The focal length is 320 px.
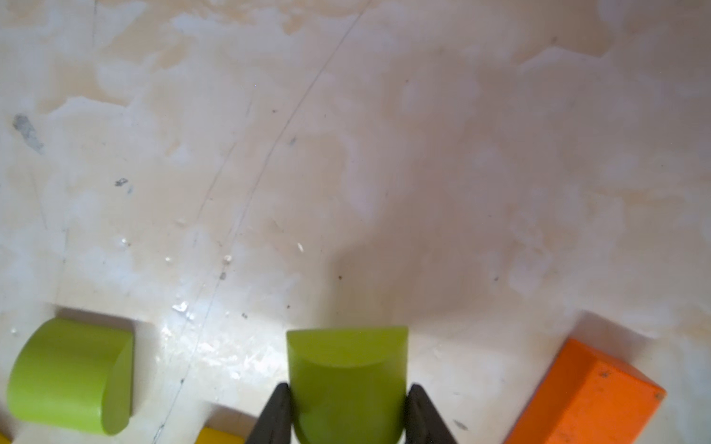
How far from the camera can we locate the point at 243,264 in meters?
0.110

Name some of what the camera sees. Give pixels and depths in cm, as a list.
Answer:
- lime-green block (347,359): 8.7 cm
- orange block (570,428): 11.7 cm

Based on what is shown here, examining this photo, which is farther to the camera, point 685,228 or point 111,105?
point 685,228

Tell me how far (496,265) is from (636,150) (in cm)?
6.0

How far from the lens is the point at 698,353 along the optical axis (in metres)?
0.134

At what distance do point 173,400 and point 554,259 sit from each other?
15.0 cm

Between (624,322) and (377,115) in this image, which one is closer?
(377,115)

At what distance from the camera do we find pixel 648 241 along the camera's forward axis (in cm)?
12.4

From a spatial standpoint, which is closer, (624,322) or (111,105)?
(111,105)

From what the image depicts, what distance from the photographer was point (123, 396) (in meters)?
0.108

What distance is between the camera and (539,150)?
114 mm

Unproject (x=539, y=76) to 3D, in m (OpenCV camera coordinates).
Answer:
(0.060, -0.045, 0.110)

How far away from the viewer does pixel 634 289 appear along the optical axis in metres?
0.126

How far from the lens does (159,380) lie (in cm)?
11.4

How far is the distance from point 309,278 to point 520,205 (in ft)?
0.258

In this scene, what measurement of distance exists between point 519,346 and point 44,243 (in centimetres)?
17.5

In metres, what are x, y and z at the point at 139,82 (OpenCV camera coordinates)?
(-0.069, -0.041, 0.098)

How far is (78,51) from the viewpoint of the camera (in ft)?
0.310
